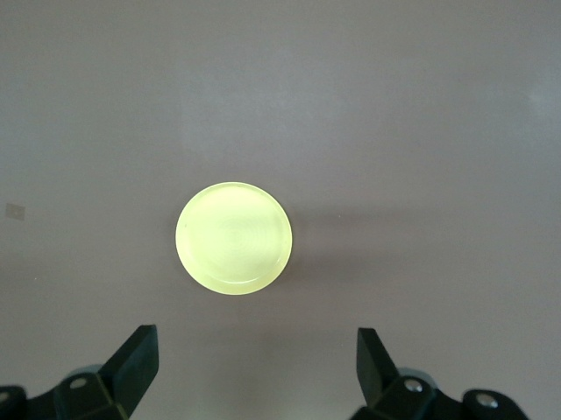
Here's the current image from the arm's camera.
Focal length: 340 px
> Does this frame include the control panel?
nope
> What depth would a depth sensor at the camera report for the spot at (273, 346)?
58.5 centimetres
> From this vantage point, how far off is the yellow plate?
55.3 centimetres
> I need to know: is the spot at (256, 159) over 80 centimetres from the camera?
nope
